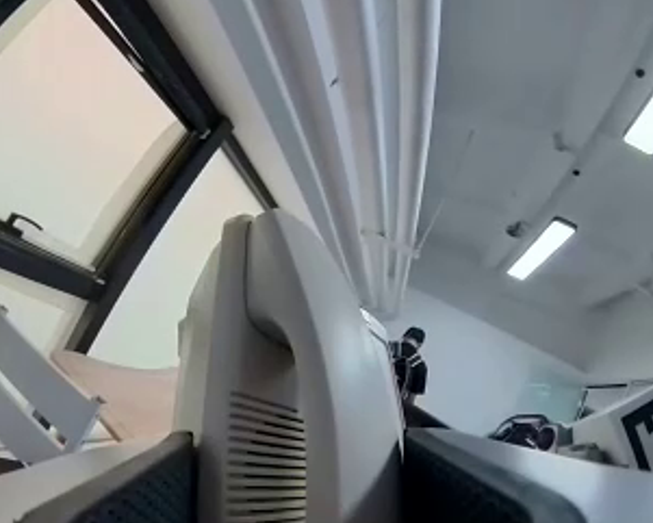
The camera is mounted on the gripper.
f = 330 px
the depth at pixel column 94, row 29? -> 76 cm.
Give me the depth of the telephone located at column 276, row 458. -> 9 cm.
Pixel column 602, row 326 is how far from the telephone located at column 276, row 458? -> 571 cm.
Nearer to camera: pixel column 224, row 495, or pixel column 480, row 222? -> Pixel column 224, row 495.
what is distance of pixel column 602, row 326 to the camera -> 402 cm.
